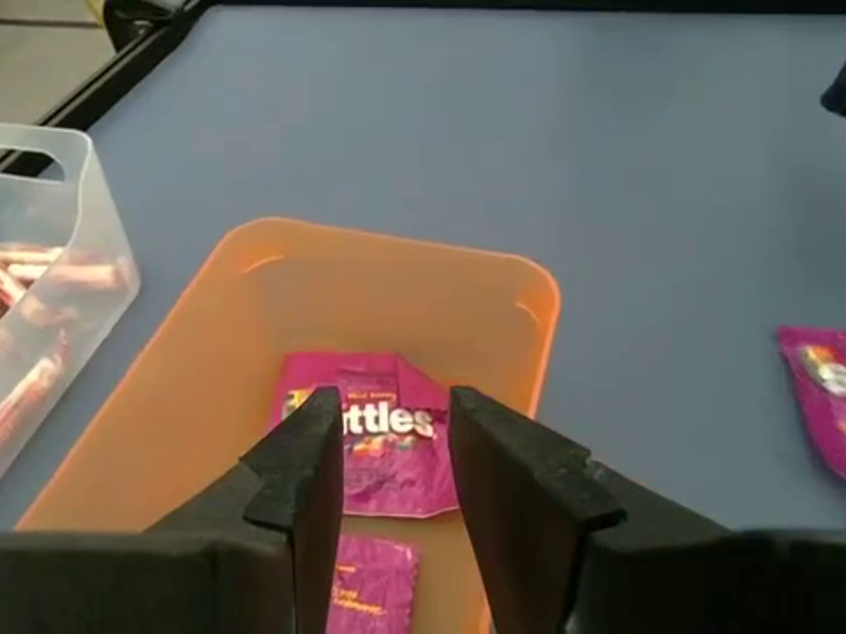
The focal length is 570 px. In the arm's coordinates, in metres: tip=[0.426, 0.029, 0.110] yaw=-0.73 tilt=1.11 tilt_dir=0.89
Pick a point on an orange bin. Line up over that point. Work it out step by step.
Orange bin: pixel (513, 302)
Where the gripper would land: (406, 599)
Error right in the image ≈ 0.046 m
Error up in the image ≈ 0.084 m
Image right, in the arm's axes = (cos(yaw), sin(yaw)) = (cos(-0.73), sin(-0.73)) = (0.745, -0.667)
Image up, in the arm's axes = (-sin(yaw), cos(yaw)) = (0.667, 0.745)
Move = error right * image right + error up * image up = 0.046 * (0.745, -0.667) + 0.084 * (0.667, 0.745) = (0.090, 0.032) m
New position = tip + move = (0.426, 0.029) + (0.090, 0.032) = (0.516, 0.061) m
Length of the move = sqrt(0.090^2 + 0.032^2) = 0.096 m
Lined up before the move (within 0.02 m)? 0.096 >= 0.02, so no
